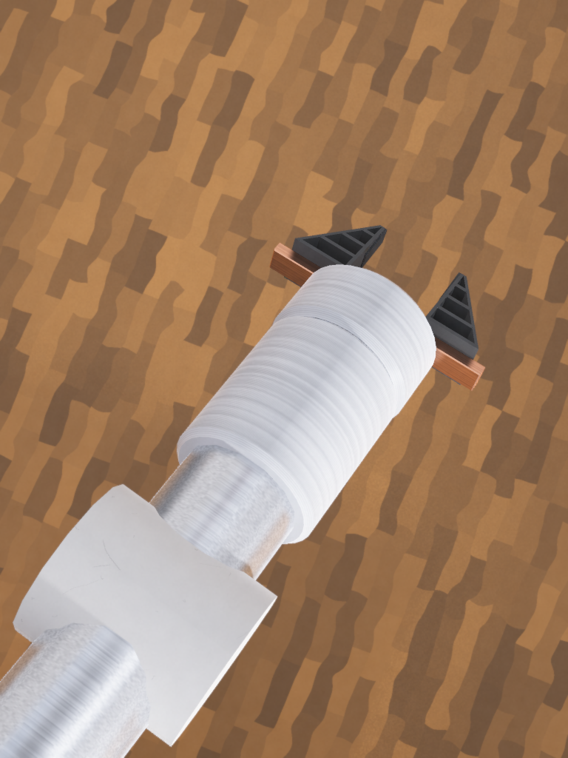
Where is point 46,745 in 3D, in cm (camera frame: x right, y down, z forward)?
(-8.5, 13.2, 49.8)

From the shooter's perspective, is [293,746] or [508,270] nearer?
[293,746]

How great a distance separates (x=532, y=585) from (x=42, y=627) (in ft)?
3.443

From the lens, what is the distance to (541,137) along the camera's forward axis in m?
1.606

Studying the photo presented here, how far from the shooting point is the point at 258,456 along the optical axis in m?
0.569

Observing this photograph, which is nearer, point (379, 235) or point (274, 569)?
point (379, 235)

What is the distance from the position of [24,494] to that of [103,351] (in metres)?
0.181

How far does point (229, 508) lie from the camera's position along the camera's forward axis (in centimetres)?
56.0

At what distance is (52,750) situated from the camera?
1.633 feet

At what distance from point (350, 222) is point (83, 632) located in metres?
1.109

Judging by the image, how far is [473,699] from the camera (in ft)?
4.877

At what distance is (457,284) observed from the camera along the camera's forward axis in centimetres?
67.1

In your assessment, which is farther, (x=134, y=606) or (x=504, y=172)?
(x=504, y=172)

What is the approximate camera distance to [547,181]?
1.596 meters

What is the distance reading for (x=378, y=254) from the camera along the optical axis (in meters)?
1.579

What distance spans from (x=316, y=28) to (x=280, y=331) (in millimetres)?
1088

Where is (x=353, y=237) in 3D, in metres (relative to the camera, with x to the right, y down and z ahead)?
(0.034, -0.070, 0.680)

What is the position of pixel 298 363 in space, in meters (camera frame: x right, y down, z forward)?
(0.006, -0.007, 0.596)

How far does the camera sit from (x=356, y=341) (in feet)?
1.993

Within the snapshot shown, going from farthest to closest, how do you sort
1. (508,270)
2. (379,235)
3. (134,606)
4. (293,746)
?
(508,270) > (293,746) > (379,235) > (134,606)

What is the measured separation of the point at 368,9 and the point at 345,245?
1.031m

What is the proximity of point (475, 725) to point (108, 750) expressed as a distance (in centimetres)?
103.2

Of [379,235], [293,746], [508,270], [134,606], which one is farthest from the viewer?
[508,270]
